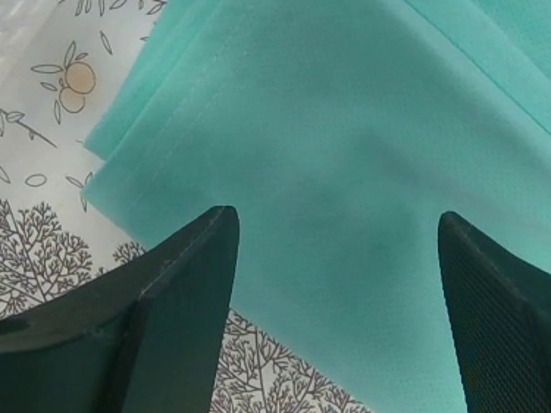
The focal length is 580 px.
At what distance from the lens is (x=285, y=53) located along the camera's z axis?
0.521 feet

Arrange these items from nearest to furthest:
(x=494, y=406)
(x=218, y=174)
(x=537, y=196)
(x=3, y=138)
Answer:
(x=494, y=406), (x=537, y=196), (x=218, y=174), (x=3, y=138)

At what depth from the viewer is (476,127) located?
14.9cm

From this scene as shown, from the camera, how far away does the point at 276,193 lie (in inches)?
6.72

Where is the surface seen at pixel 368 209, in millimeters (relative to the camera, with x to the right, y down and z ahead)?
(27, 1, 166)

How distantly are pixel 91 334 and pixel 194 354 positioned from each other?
4.5cm

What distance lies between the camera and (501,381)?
8.9 centimetres

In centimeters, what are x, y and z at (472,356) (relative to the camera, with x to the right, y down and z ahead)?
(3.8, 2.9, 10.9)

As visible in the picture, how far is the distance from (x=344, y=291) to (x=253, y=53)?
2.95 inches

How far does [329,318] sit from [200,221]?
6.2 centimetres

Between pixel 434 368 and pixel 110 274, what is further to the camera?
pixel 434 368

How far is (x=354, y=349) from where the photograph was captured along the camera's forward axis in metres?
0.180

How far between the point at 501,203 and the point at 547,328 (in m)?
0.089

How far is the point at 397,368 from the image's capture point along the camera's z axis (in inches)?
7.03

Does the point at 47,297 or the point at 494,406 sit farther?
the point at 47,297

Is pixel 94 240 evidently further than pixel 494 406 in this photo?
Yes

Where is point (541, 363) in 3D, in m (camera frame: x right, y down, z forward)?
(0.033, 0.020, 0.071)

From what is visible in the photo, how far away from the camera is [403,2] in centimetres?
14.5

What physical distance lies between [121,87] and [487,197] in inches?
4.48

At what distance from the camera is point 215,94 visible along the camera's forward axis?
16.7 cm

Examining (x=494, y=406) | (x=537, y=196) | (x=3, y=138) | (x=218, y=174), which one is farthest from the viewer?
(x=3, y=138)

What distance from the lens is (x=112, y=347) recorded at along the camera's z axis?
77 millimetres
